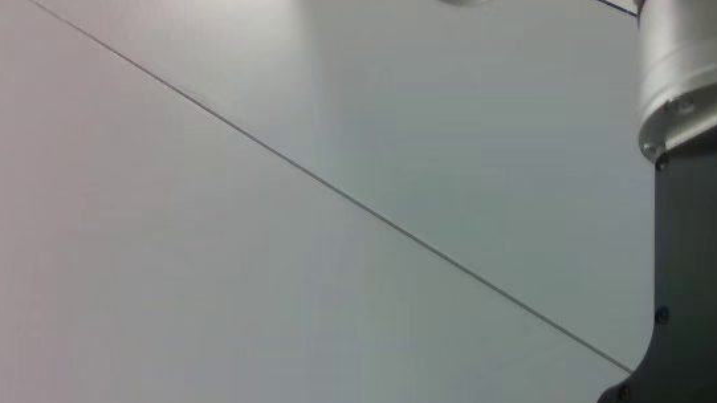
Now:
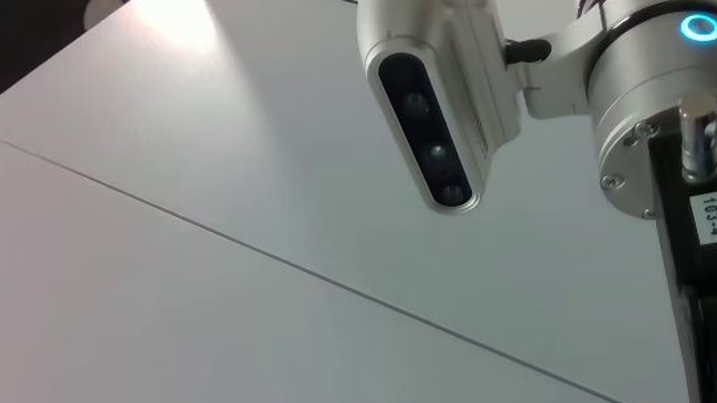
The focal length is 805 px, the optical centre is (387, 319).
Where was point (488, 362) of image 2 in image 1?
[491, 303]
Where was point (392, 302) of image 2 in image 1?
[405, 228]
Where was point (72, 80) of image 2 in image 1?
out of view
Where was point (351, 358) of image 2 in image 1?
[355, 276]
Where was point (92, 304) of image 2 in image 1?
[100, 179]
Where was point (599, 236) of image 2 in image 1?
[624, 197]
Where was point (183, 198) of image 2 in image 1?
[208, 88]
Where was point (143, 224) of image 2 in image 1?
[164, 108]
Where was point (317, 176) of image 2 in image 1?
[348, 89]
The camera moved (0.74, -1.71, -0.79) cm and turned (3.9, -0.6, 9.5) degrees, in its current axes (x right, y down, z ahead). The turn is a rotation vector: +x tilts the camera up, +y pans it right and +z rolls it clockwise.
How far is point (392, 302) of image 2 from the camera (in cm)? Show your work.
Match in image 1: (405, 228)
Lens distortion: small
Without the rotation = (405, 228) rotated by (-3.9, 0.6, -9.5) degrees = (403, 280)
Parallax in y = 280 − 302 = -22 px
Pixels from centre = 280 − 319 = -39 px
Depth = (focal length × move down − pixels from centre × move ahead) ÷ parallax = (805 × (-1.71) − (-39) × (-0.79)) ÷ (-22) = (-1376.55 − 30.81) ÷ (-22) = -1407.36 ÷ (-22) = 64.0 cm
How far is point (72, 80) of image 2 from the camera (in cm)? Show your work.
Match in image 1: out of view, so can't triangulate
Estimated depth ≈ 89.7 cm
